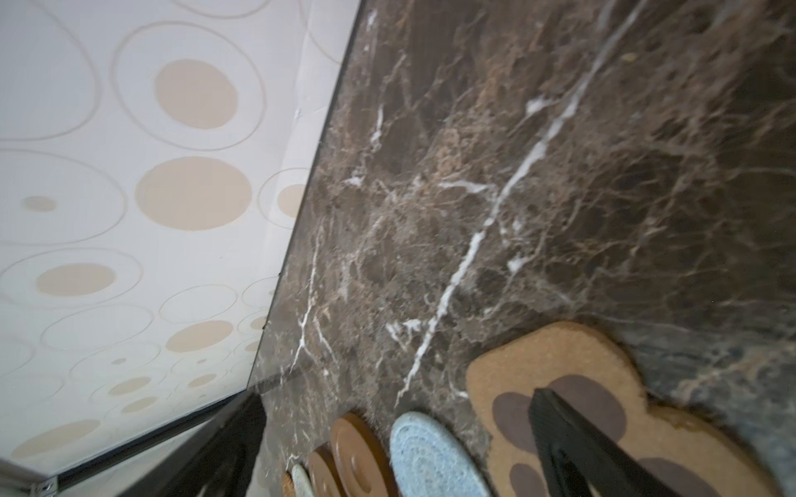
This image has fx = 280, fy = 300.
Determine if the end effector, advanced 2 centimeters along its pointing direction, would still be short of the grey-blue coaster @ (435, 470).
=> yes
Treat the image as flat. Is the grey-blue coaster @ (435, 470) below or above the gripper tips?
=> The grey-blue coaster @ (435, 470) appears below the gripper tips in the image.
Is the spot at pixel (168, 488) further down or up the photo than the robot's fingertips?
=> In the photo, the spot at pixel (168, 488) appears further down.
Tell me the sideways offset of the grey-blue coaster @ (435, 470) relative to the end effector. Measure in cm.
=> For the grey-blue coaster @ (435, 470): 3.0 centimeters right.
